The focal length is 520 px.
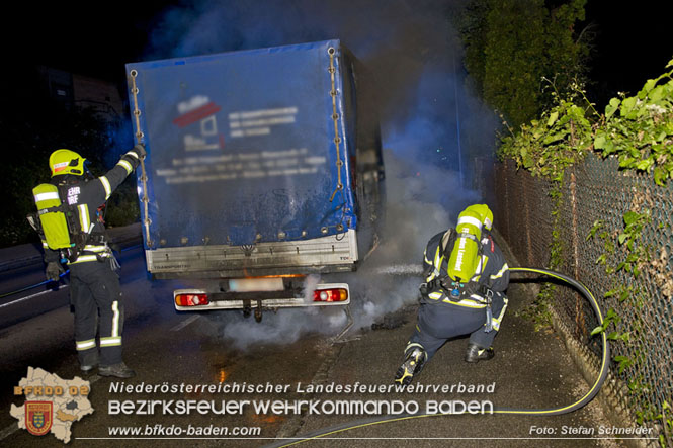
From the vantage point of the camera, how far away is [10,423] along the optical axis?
432cm

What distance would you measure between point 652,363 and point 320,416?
7.44 ft

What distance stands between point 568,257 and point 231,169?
332 cm

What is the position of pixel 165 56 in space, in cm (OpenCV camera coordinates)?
(-459, -451, 1408)

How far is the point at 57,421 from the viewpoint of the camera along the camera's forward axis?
422 cm

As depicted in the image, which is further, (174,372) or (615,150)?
(174,372)

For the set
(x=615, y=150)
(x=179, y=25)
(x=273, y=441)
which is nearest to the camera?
(x=615, y=150)

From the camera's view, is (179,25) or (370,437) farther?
(179,25)

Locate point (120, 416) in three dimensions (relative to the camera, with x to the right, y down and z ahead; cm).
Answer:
(-176, 157, 429)

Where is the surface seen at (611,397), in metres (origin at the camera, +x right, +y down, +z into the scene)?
(1.83, 1.16, 3.50)

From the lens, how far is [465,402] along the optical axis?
3943mm

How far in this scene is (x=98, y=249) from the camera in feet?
16.4

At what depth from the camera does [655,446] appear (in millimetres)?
2795

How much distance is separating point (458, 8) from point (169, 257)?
11693 mm

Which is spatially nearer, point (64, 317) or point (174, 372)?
point (174, 372)

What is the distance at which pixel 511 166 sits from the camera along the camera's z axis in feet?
26.5

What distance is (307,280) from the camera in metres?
5.55

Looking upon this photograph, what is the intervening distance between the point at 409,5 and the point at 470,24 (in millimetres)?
1902

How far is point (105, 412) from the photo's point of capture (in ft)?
14.3

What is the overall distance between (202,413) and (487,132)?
1314 centimetres

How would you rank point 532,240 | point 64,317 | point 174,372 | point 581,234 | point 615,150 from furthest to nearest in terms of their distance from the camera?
1. point 64,317
2. point 532,240
3. point 174,372
4. point 581,234
5. point 615,150

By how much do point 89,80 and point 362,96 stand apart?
31.9 metres

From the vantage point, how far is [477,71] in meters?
13.9
